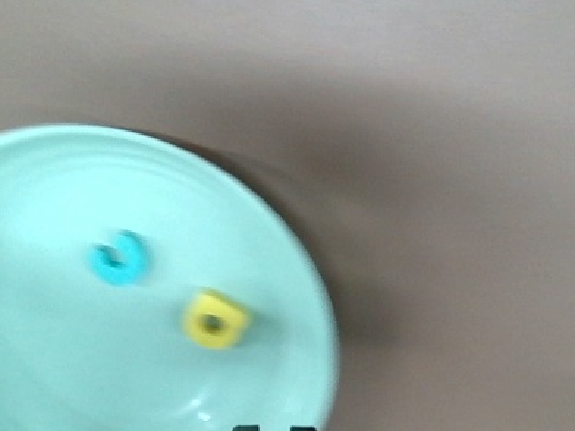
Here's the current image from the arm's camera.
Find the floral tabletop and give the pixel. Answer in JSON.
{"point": null}
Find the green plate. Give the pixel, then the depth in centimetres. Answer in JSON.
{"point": [11, 427], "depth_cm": 28.0}
